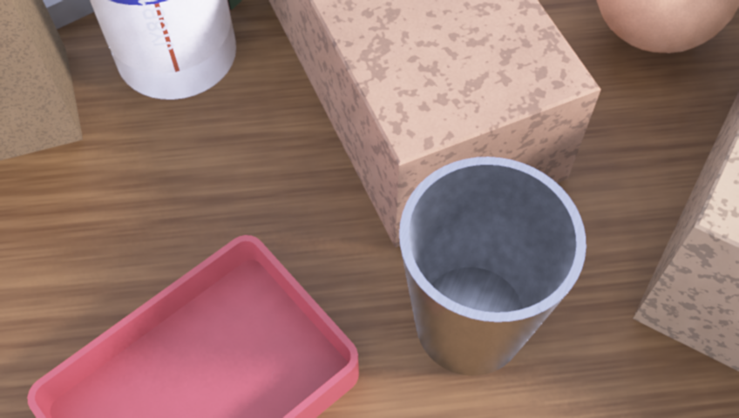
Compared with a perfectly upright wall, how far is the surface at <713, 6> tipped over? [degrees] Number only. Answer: 26
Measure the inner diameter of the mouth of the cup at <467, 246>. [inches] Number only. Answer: 1.7
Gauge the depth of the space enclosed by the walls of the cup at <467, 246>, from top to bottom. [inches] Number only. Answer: 2.0
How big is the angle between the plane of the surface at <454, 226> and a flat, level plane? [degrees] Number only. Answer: 84
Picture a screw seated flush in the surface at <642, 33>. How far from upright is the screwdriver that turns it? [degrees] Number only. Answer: 83
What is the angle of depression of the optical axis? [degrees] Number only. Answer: 61
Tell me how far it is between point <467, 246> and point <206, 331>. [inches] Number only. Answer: 3.3
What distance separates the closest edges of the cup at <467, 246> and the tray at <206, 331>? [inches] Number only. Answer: 0.7
